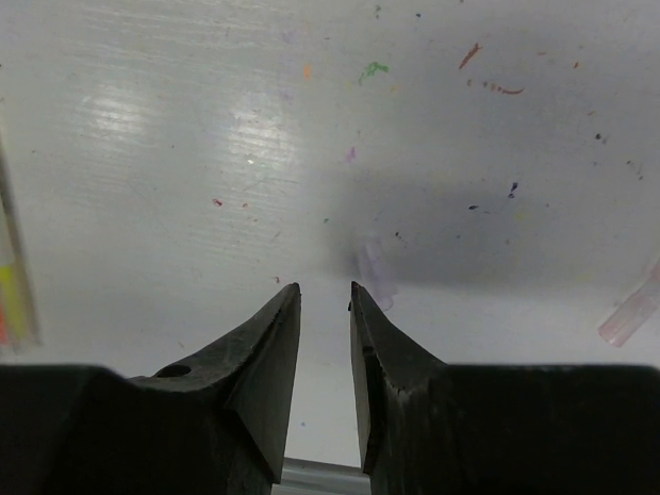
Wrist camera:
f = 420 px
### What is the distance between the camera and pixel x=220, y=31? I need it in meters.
0.139 meters

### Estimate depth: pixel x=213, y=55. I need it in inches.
5.6 inches

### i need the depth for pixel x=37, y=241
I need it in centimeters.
18.5 centimeters

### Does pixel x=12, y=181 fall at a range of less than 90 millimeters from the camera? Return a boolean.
False

